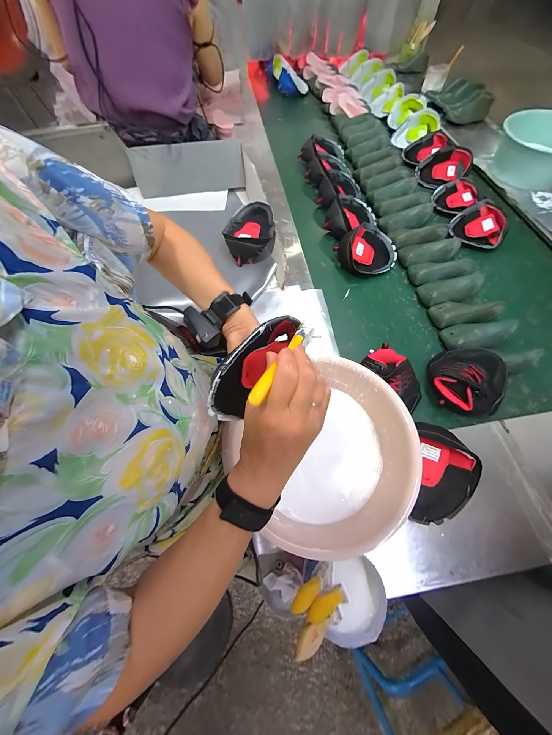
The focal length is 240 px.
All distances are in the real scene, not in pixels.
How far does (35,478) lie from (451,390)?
2.194 feet

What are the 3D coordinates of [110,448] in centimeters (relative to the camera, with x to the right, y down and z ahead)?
(-14.1, 6.9, 20.6)

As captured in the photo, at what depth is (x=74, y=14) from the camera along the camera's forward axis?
644 mm

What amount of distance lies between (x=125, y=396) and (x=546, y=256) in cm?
123.2

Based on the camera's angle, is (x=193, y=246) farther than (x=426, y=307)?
No

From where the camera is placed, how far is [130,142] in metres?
0.78

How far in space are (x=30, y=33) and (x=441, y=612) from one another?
327.7cm

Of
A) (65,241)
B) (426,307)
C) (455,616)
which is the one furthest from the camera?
(426,307)

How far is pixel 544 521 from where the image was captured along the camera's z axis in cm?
43.9

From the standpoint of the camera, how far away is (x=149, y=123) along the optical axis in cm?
77.3

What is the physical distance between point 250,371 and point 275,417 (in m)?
0.13

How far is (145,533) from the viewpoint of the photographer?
24.1cm

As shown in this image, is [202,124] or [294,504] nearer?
[294,504]

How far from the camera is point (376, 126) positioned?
1067mm

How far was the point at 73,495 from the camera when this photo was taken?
173mm

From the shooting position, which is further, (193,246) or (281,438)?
(193,246)

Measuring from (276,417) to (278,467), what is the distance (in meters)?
0.06

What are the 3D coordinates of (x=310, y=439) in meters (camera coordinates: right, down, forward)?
(0.035, 0.072, 0.241)

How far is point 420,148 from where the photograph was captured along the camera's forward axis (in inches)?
40.74

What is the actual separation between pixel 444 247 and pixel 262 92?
1613 mm

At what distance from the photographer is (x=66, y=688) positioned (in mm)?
164

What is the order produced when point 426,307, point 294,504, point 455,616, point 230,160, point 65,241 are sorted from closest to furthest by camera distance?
point 65,241, point 294,504, point 455,616, point 426,307, point 230,160

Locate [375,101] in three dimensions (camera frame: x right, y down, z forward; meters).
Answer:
(0.510, -1.370, 1.240)
